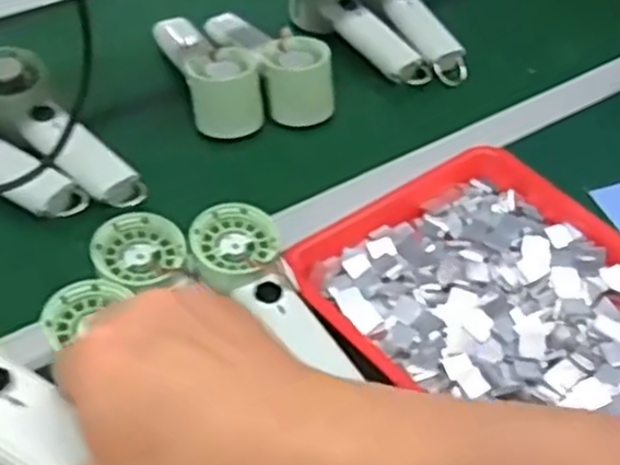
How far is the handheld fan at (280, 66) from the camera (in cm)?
76.4
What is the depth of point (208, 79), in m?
0.71
